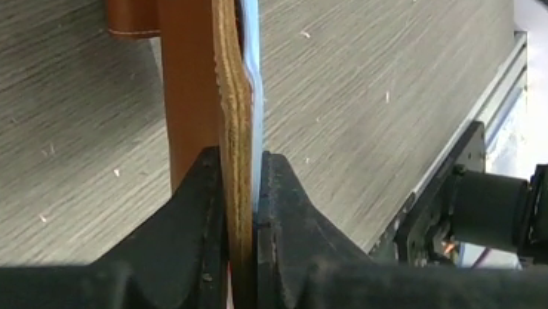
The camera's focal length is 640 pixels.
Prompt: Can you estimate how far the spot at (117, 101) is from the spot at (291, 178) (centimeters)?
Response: 13.0cm

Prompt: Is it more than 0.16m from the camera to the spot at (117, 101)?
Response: yes

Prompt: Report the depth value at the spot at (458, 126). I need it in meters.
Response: 0.596m

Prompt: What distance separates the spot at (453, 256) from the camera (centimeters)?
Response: 58.4cm

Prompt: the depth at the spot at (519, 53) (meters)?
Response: 0.752m

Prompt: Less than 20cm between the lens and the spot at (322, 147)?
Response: no

